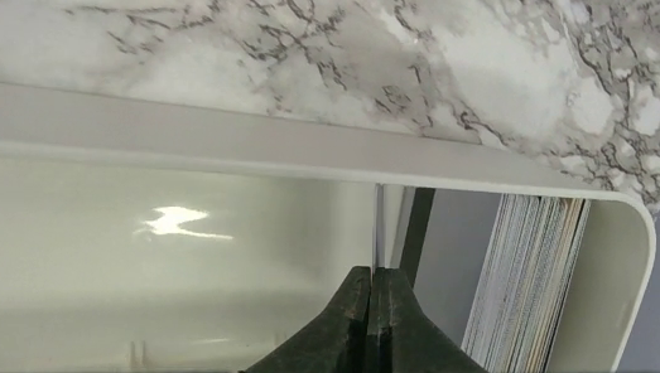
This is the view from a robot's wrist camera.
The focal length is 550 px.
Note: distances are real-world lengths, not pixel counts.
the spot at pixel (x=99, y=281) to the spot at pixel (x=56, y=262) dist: 1.5 centimetres.
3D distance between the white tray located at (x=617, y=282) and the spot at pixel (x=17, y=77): 21.3 centimetres.
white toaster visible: NO.
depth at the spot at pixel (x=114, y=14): 18.1 centimetres.
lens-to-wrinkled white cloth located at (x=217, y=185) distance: Not in this picture.
